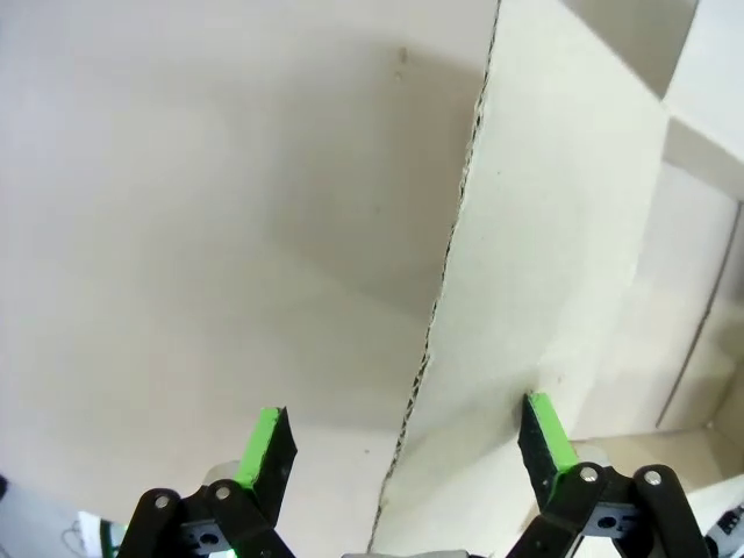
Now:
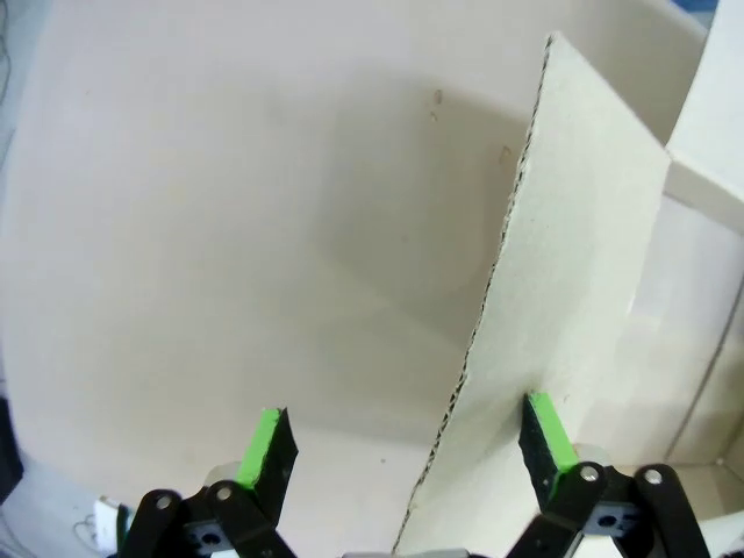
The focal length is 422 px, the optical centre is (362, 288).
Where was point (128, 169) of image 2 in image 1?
[70, 161]
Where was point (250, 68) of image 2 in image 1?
[195, 39]
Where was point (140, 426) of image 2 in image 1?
[110, 435]
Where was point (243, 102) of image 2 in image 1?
[189, 77]
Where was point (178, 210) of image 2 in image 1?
[126, 202]
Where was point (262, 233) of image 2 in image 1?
[218, 218]
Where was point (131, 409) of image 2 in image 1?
[99, 419]
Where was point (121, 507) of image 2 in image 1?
[102, 520]
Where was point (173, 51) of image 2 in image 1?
[112, 29]
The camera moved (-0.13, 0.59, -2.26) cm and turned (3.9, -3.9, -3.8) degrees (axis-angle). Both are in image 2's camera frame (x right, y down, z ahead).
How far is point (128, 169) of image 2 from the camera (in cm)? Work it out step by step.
Same point in image 1: (70, 161)
Lens distortion: too large to triangulate
Depth ≈ 24.1 cm
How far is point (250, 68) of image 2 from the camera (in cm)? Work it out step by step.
Same point in image 1: (195, 39)
Lens distortion: too large to triangulate
Depth ≈ 24.2 cm
